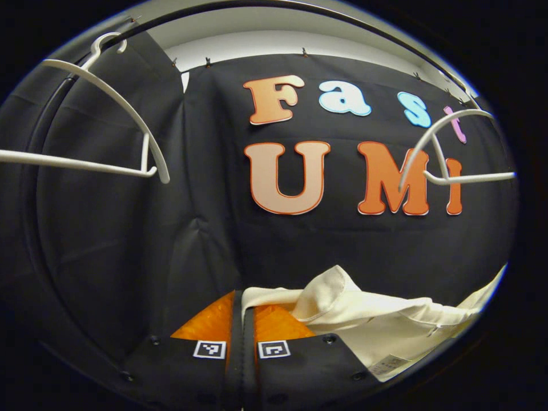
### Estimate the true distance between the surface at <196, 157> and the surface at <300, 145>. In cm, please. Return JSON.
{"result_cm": 43.8}

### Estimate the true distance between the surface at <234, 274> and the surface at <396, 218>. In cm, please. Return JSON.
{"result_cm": 75.2}

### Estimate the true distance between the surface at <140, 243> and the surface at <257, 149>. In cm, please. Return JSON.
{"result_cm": 57.3}

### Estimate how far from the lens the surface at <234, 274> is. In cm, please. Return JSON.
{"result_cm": 78.0}

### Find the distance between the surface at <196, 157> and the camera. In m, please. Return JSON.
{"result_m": 0.711}

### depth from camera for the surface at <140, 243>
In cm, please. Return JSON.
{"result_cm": 42.8}

